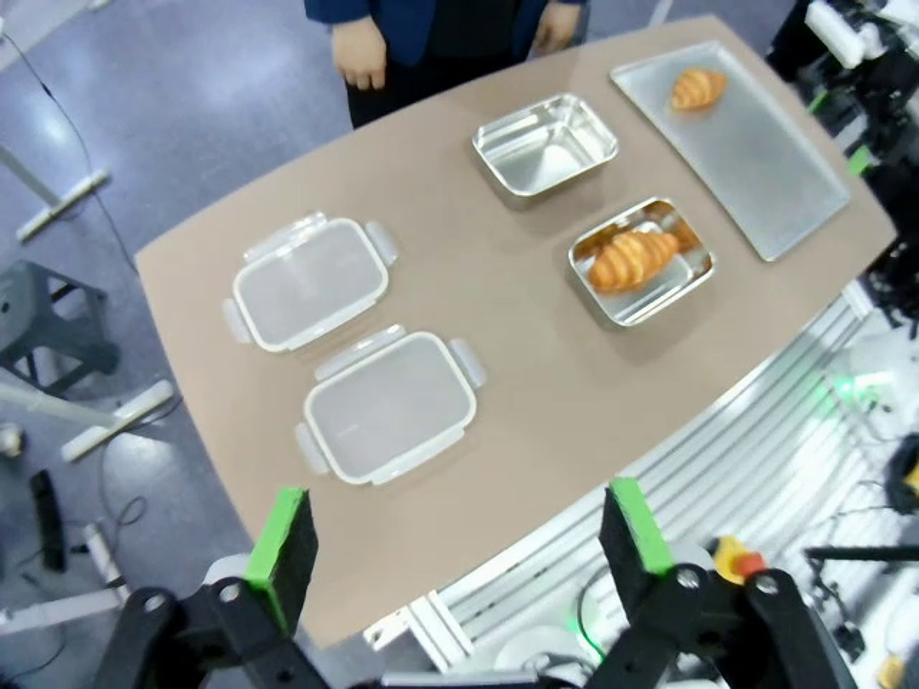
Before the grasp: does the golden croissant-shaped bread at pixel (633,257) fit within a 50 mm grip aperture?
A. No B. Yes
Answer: A
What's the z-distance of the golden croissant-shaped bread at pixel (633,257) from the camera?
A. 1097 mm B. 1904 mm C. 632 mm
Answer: C
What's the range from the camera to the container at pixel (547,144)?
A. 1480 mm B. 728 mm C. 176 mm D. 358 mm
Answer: B
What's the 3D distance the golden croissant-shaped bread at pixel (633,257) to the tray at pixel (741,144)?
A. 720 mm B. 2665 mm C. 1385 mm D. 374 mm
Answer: D
